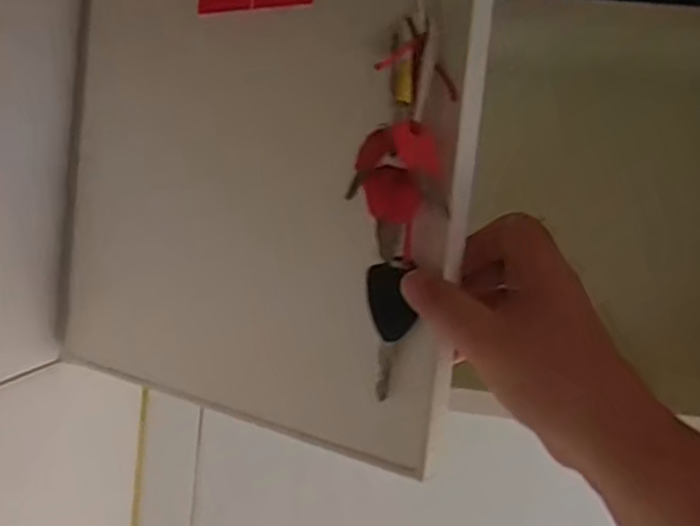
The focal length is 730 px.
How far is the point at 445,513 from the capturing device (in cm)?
84.1

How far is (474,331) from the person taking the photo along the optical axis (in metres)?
0.336

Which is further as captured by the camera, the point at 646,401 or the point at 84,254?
the point at 84,254

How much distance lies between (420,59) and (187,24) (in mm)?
196

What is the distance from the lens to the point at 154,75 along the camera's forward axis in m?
0.502

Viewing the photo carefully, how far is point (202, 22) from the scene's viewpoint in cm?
48.0

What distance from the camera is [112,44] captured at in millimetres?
511

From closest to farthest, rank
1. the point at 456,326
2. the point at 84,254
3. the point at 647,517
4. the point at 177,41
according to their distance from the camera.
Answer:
the point at 647,517 → the point at 456,326 → the point at 177,41 → the point at 84,254

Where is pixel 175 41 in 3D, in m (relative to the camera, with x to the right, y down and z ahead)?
(-0.117, -0.148, 0.491)

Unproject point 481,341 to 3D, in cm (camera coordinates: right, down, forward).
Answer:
(6.0, 3.6, 33.4)

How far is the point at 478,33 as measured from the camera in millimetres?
361

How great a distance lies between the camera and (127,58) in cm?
50.6

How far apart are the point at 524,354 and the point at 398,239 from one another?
0.272 feet

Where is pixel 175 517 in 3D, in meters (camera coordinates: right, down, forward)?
(-0.187, 0.273, 0.784)

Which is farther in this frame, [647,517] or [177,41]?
[177,41]

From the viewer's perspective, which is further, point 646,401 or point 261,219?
point 261,219

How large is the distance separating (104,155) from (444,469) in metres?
0.526

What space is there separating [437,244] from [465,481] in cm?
53.6

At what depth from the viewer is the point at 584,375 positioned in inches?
12.14

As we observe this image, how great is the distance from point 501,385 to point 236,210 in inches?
9.65

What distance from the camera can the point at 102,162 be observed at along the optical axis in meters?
0.529

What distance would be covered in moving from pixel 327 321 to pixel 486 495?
0.430 meters

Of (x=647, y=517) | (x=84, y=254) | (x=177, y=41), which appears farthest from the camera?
(x=84, y=254)
